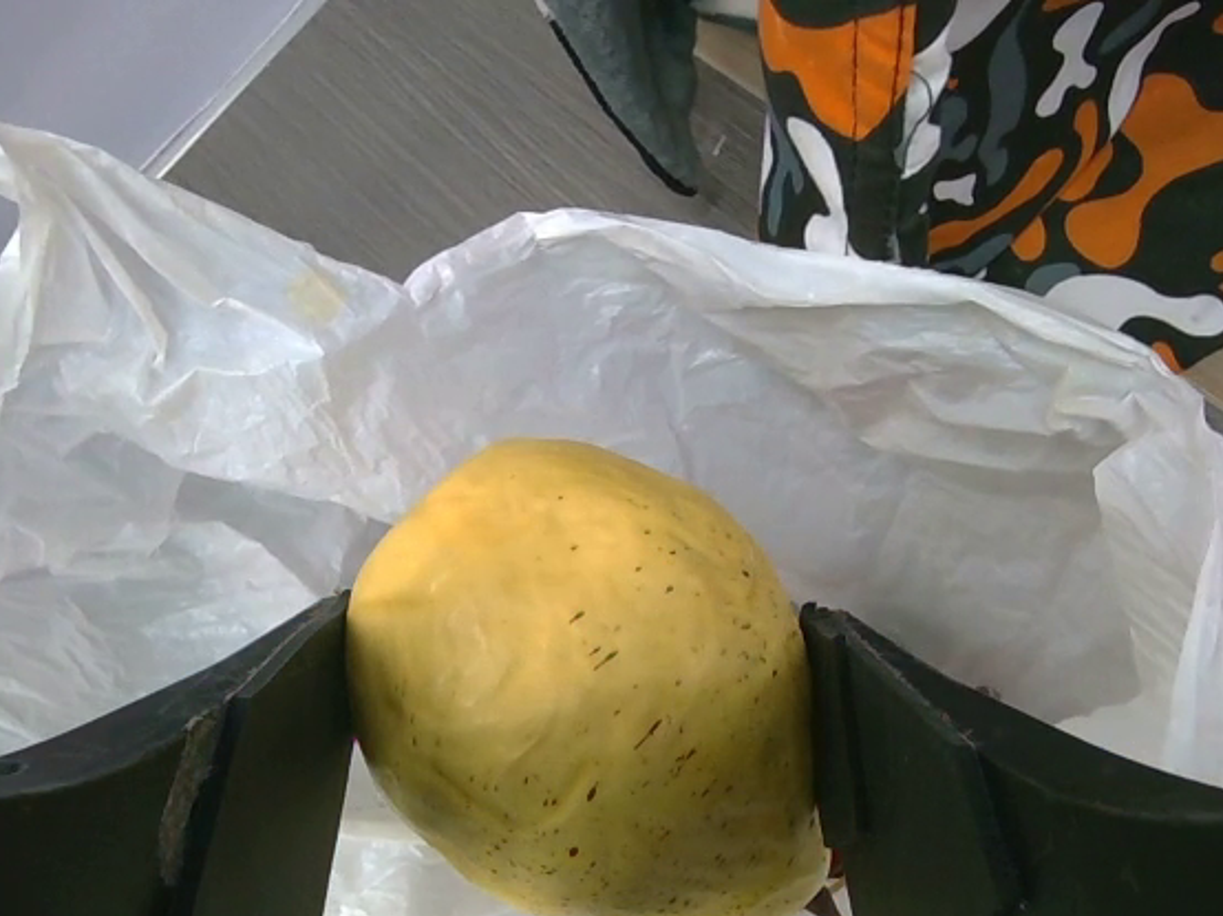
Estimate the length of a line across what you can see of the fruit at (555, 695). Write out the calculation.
True size ≈ 6.6 cm
Opposite edges: (356, 716), (806, 670)
Apparent size = √((806 − 356)² + (716 − 670)²) = 452 px
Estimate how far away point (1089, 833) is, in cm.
6.1
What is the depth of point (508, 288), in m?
0.192
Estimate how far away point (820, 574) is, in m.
0.269
